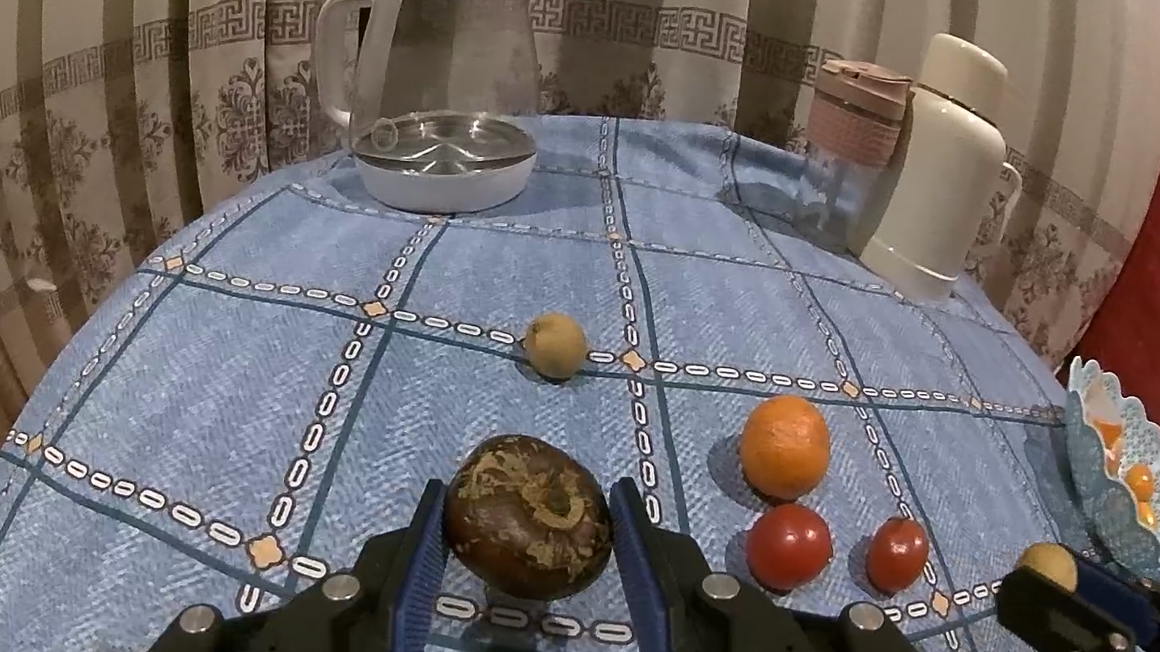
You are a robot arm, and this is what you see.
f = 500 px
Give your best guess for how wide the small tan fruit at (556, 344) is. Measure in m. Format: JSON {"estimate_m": 0.026}
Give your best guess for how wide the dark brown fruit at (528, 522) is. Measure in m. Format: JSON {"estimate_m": 0.041}
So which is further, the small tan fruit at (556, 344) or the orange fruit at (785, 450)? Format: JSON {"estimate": "small tan fruit"}
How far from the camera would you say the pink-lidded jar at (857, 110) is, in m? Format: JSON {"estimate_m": 0.300}
